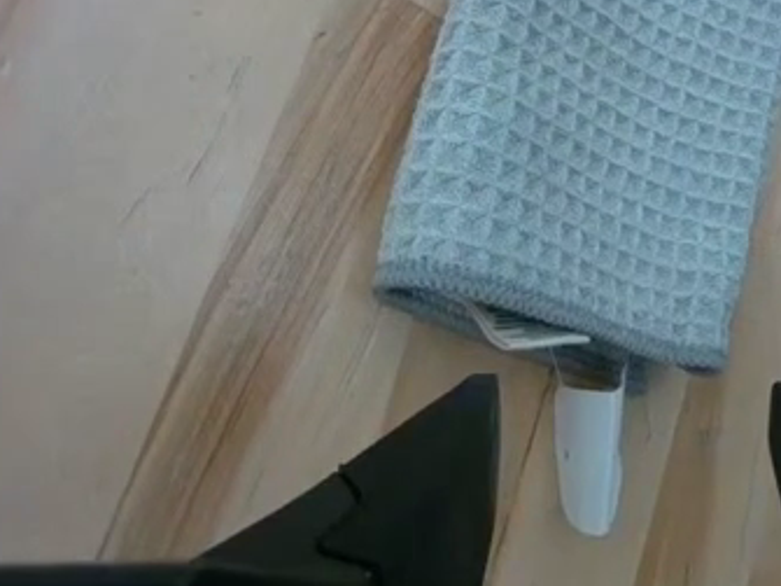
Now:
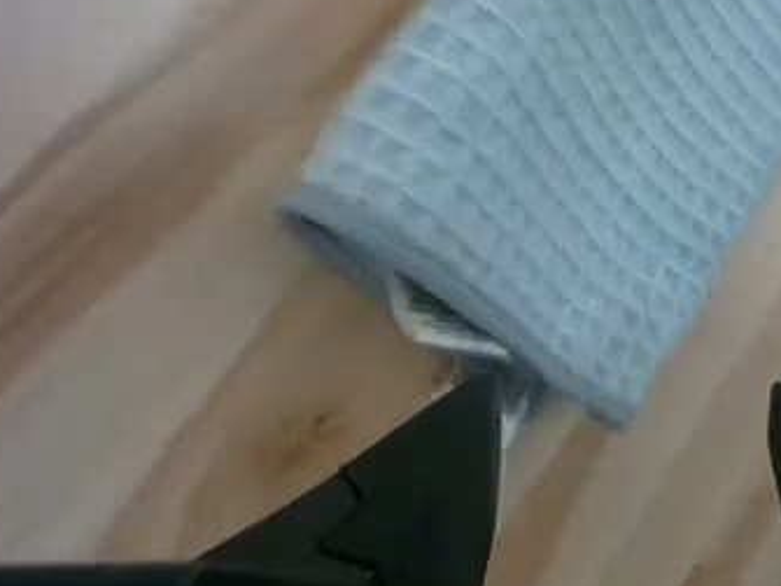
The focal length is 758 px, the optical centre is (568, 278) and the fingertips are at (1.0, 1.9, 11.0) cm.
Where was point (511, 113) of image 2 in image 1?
[518, 151]
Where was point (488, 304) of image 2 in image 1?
[557, 304]
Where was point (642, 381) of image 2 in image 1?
[718, 327]
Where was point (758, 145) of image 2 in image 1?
[748, 96]
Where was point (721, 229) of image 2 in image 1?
[742, 178]
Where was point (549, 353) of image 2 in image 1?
[625, 329]
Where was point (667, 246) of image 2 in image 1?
[698, 208]
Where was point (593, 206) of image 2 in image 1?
[618, 199]
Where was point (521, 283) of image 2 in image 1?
[577, 279]
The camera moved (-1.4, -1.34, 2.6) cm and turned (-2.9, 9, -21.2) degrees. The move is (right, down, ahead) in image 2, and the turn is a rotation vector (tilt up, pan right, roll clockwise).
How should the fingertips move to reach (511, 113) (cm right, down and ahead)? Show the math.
In image 1: (518, 151)
Lens distortion: small
With the camera's turn undone = (518, 151) rotated by (2.9, -9, 21.2) degrees = (456, 77)
Disparity in x = 456 − 511 = -55 px
Pixels from centre = 456 − 568 = -112 px
Depth = (focal length × move right − pixels from centre × move ahead) / disparity = (758 × (-1.4) − (-112) × 2.6) / (-55) = (-1061.2 − (-291.2)) / (-55) = -770 / (-55) = 14.0 cm
Right of the camera = (x − centre x) × depth / focal length = (511 − 568) × 14.0 / 758 = -1.1 cm
Down from the camera = (y − centre y) × depth / focal length = (113 − 278) × 14.0 / 758 = -3.0 cm
From the fingertips = (right, down, depth) − fingertips = (-1.1, -3.0, 14.0) − (1.0, 1.9, 11.0) = (-2.1, -4.9, 3.0) cm
Would closing now pinch that exact spot? no
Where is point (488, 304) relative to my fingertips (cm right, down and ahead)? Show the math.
In image 1: (557, 304)
Lens distortion: small
With the camera's turn undone = (557, 304) rotated by (2.9, -9, 21.2) degrees = (438, 239)
Disparity in y = 239 − 304 = -65 px
Pixels from centre = 239 − 278 = -39 px
Depth = (focal length × move down − pixels from centre × move ahead) / disparity = (758 × (-1.34) − (-39) × 2.6) / (-65) = (-1015.72 − (-101.4)) / (-65) = -914.32 / (-65) = 14.1 cm
Right of the camera = (x − centre x) × depth / focal length = (488 − 568) × 14.1 / 758 = -1.5 cm
Down from the camera = (y − centre y) × depth / focal length = (304 − 278) × 14.1 / 758 = 0.5 cm
From the fingertips = (right, down, depth) − fingertips = (-1.5, 0.5, 14.1) − (1.0, 1.9, 11.0) = (-2.5, -1.4, 3.1) cm
Would closing now pinch that exact spot? no
